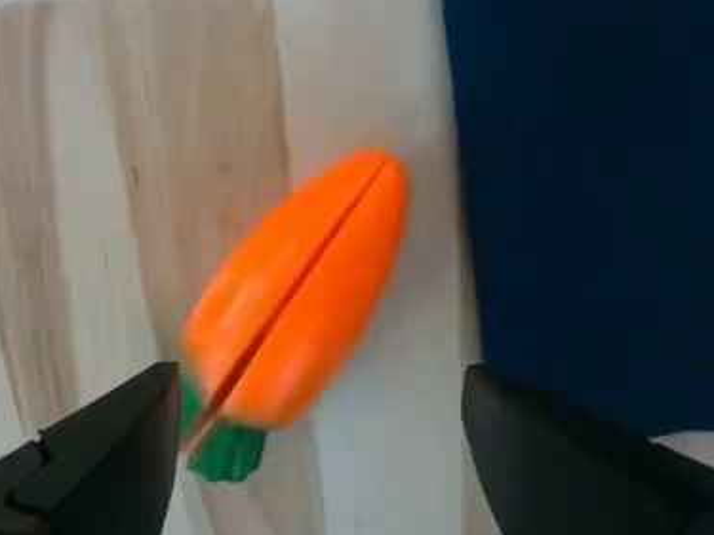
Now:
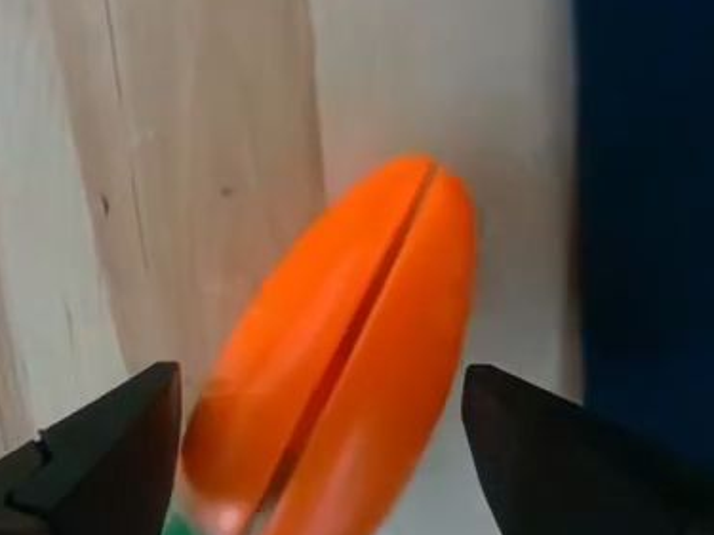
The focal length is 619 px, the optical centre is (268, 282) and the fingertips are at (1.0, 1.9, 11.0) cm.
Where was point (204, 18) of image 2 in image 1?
[206, 45]
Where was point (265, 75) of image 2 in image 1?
[247, 84]
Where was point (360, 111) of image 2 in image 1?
[313, 109]
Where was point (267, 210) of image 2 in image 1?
[250, 180]
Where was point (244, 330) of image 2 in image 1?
[229, 270]
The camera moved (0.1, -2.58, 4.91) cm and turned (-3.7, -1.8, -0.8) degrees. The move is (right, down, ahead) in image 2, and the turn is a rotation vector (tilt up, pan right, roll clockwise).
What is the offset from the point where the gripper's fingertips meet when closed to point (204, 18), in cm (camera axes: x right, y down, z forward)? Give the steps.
Match in image 1: (206, 45)
Lens distortion: small
Corrected for the turn = (206, 45) rotated by (3.7, 1.8, 0.8) degrees = (228, -2)
Disparity in x = 228 - 204 = 24 px
Pixels from centre = 228 - 268 = -40 px
Depth = (focal length · move right - pixels from centre · move ahead) / disparity = (619 · 0.1 - (-40) · 4.91) / 24 = (61.9 - (-196.4)) / 24 = 258.3 / 24 = 10.8 cm
Right of the camera = (x - centre x) · depth / focal length = (204 - 268) · 10.8 / 619 = -1.1 cm
Down from the camera = (y - centre y) · depth / focal length = (18 - 282) · 10.8 / 619 = -4.6 cm
Offset = (right, down, depth) - fingertips = (-1.1, -4.6, 10.8) - (1.0, 1.9, 11.0) = (-2.1, -6.5, -0.2) cm
Is that point where the fingertips would close? no
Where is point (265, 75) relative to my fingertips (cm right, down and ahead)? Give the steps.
Match in image 1: (247, 84)
Lens distortion: small
Corrected for the turn = (247, 84) rotated by (3.7, 1.8, 0.8) degrees = (269, 39)
Disparity in y = 39 - 75 = -36 px
Pixels from centre = 39 - 282 = -243 px
Depth = (focal length · move down - pixels from centre · move ahead) / disparity = (619 · (-2.58) - (-243) · 4.91) / (-36) = (-1597.02 - (-1193.13)) / (-36) = -403.89 / (-36) = 11.2 cm
Right of the camera = (x - centre x) · depth / focal length = (265 - 268) · 11.2 / 619 = -0.1 cm
Down from the camera = (y - centre y) · depth / focal length = (75 - 282) · 11.2 / 619 = -3.7 cm
Offset = (right, down, depth) - fingertips = (-0.1, -3.7, 11.2) - (1.0, 1.9, 11.0) = (-1.1, -5.6, 0.2) cm
Is that point where the fingertips would close? no
